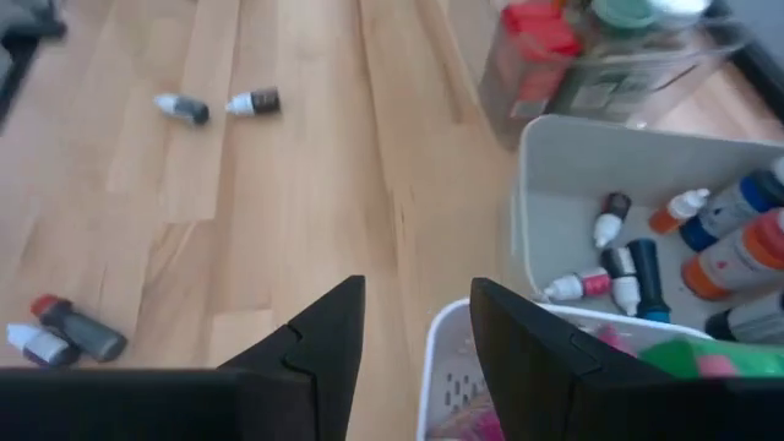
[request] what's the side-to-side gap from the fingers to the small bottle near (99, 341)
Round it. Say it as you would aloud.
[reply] Nineteen centimetres left.
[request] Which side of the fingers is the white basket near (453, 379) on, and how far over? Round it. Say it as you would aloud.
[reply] Three centimetres right.
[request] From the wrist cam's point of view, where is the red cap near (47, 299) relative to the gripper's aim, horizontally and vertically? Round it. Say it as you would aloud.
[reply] Twenty-four centimetres left; eight centimetres down.
